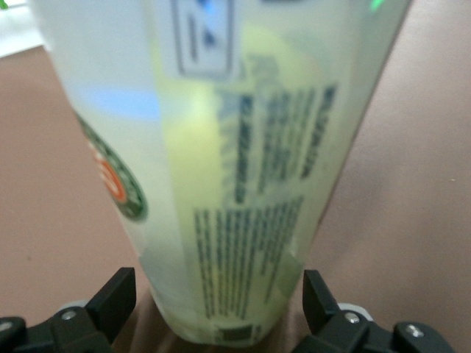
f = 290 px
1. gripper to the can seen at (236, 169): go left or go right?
In this image, the can seen at (236, 169) sits on the gripper's right.
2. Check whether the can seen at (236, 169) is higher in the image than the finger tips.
Yes.
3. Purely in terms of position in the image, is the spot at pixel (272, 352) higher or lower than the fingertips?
In the image, the spot at pixel (272, 352) appears lower than the fingertips.
